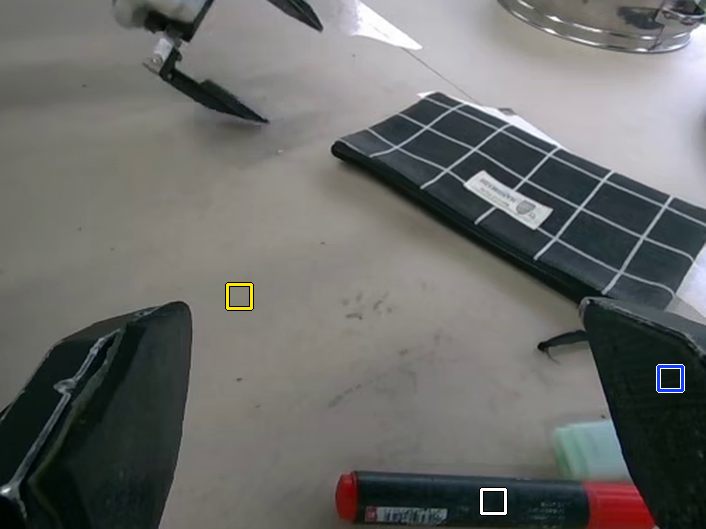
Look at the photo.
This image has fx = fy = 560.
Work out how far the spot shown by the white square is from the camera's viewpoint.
Around 201 millimetres

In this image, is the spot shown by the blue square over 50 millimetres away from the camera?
Yep

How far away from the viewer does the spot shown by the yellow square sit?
Around 264 millimetres

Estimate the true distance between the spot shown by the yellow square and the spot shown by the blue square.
Around 211 millimetres

